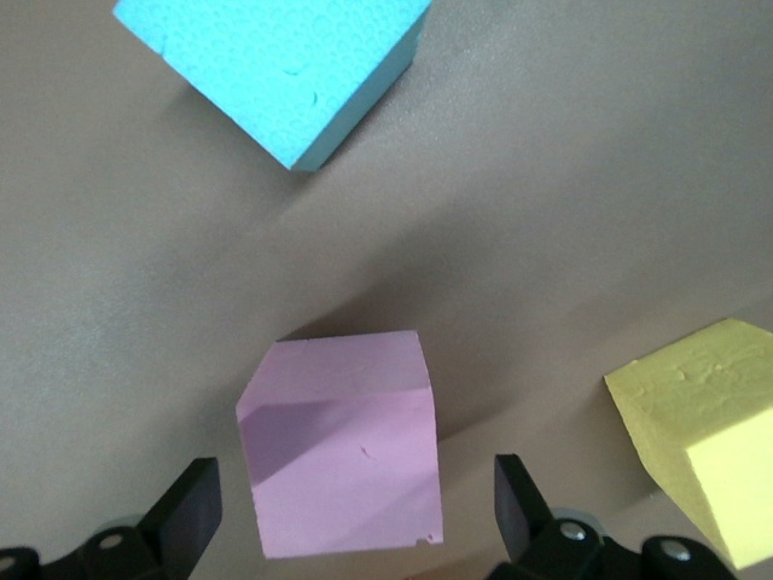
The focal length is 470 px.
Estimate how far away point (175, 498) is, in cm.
12.2
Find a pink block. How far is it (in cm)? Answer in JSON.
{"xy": [336, 411], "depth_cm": 14.8}
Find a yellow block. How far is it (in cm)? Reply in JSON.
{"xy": [693, 401], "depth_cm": 17.5}
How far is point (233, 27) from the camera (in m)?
0.120
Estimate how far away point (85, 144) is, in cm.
18.0
